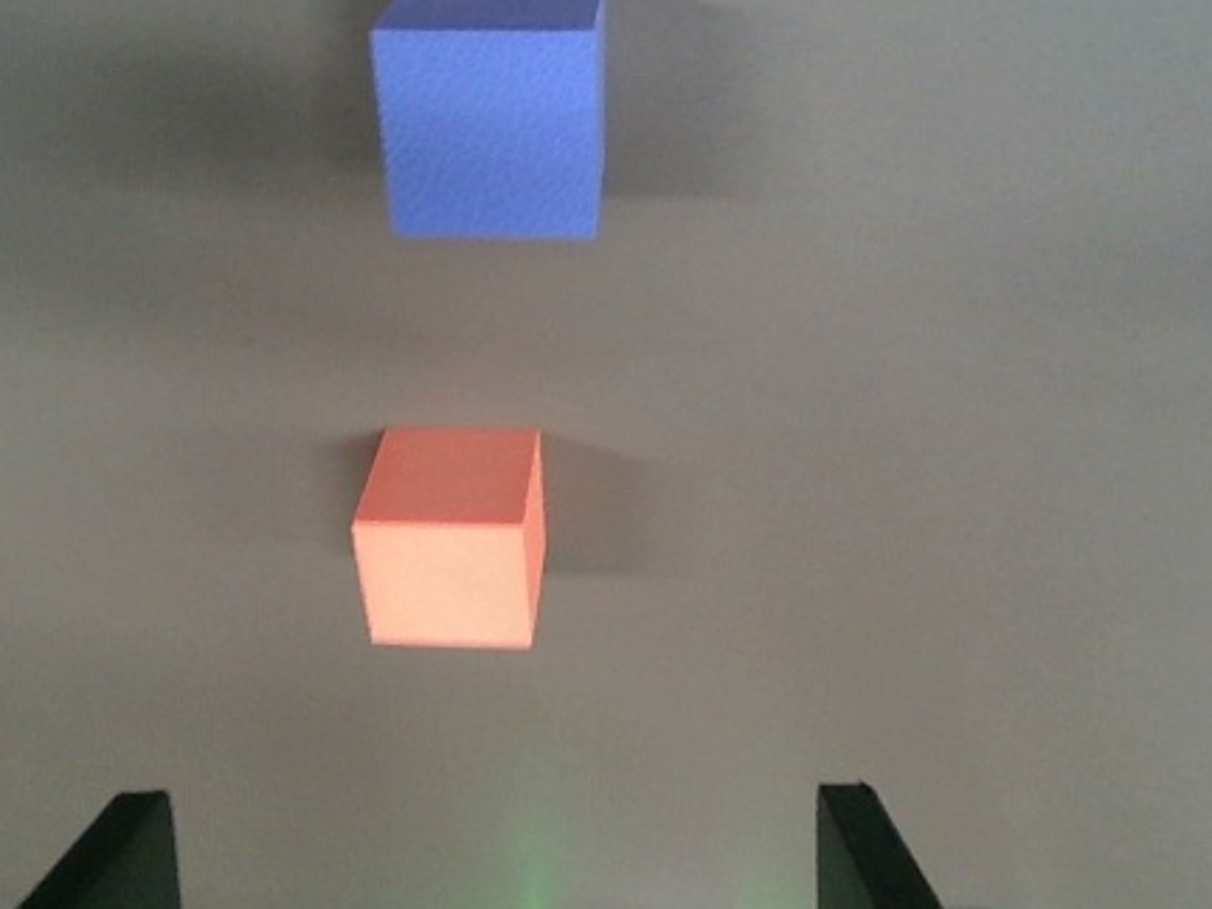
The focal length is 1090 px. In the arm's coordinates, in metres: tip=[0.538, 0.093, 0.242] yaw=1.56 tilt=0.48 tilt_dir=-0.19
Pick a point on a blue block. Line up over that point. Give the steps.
Blue block: pixel (490, 66)
Spot straight below the gripper: (595, 179)
Gap right in the picture ≈ -0.025 m
Gap up in the picture ≈ 0.056 m
Picture right, in the arm's axes = (cos(yaw), sin(yaw)) = (cos(1.56), sin(1.56)) = (0.011, 1.000)
Picture up, in the arm's axes = (-sin(yaw), cos(yaw)) = (-1.000, 0.011)
Move = gap right × picture right + gap up × picture up = -0.025 × (0.011, 1.000) + 0.056 × (-1.000, 0.011) = (-0.056, -0.024) m
Target = tip + move = (0.538, 0.093) + (-0.056, -0.024) = (0.482, 0.069) m
Length of the move = √((-0.056)² + (-0.024)²) = 0.061 m
Lined up already (within 0.02 m)? 0.061 ≥ 0.02, so no
